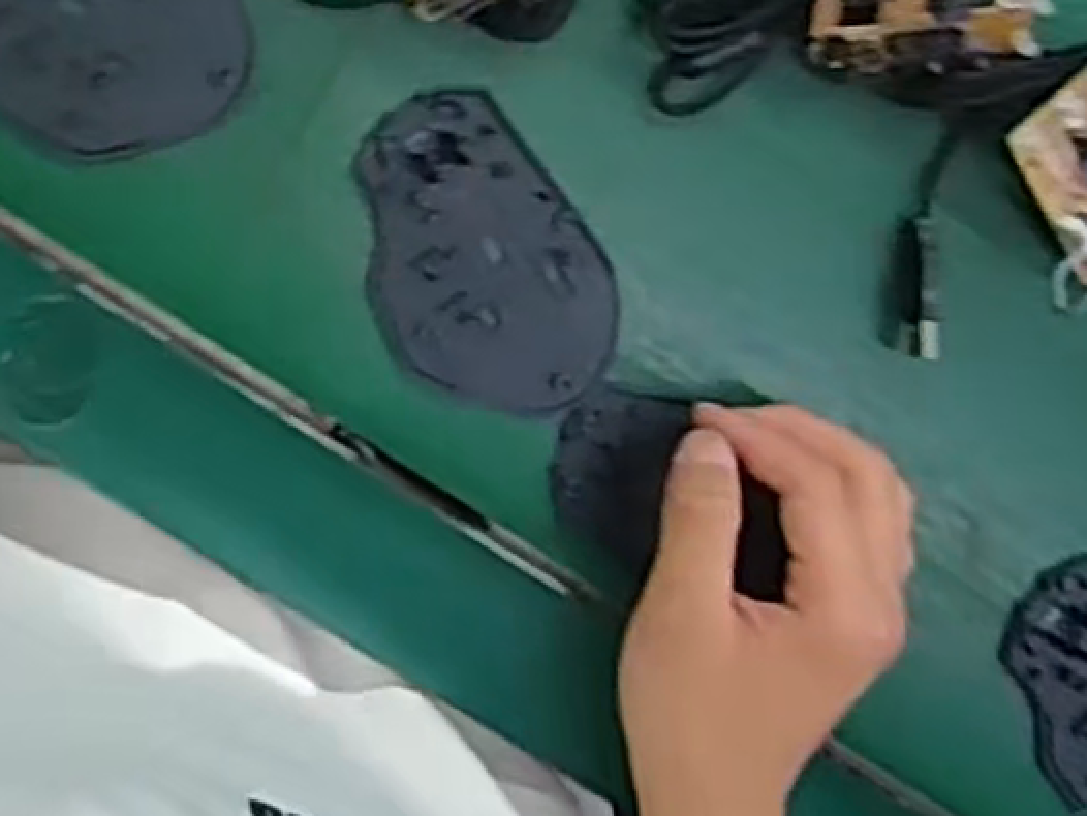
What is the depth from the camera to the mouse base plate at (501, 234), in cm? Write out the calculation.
Edge pixels: (485, 93), (487, 411)
Physical size across the line of sight ≈ 10.4 cm
Size in the image = sqrt((487 - 485)^2 + (411 - 93)^2) = 318 px
Focal length ≈ 1450 px
Depth = focal length * physical size / size in the image = 1450 * 10.4 / 318 = 47.4 cm
